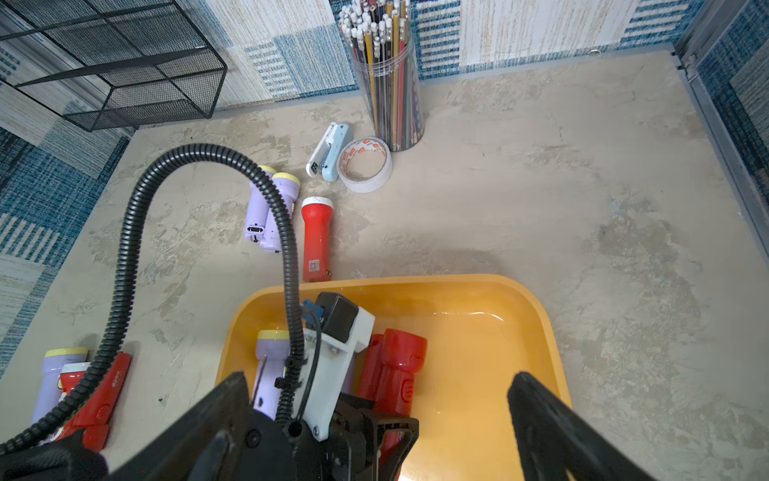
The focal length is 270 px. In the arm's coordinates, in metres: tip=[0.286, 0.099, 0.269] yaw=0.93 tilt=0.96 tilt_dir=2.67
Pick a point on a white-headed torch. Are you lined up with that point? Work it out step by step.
White-headed torch: pixel (316, 238)
Where the gripper would land if lowered vertically: (433, 390)
Gap right in the image ≈ -0.151 m
Gap up in the image ≈ 0.184 m
Image right, in the arm's axes = (cos(yaw), sin(yaw)) = (cos(0.93), sin(0.93)) = (0.598, 0.802)
Image up, in the arm's axes = (-sin(yaw), cos(yaw)) = (-0.802, 0.598)
Move = gap right · image right + gap up · image up = -0.151 · (0.598, 0.802) + 0.184 · (-0.802, 0.598) = (-0.238, -0.011) m
New position = tip + move = (0.286, 0.099) + (-0.238, -0.011) = (0.048, 0.088) m
Distance to move = √((-0.238)² + (-0.011)²) = 0.238 m
Lined up (within 0.02 m)? 0.238 ≥ 0.02, so no
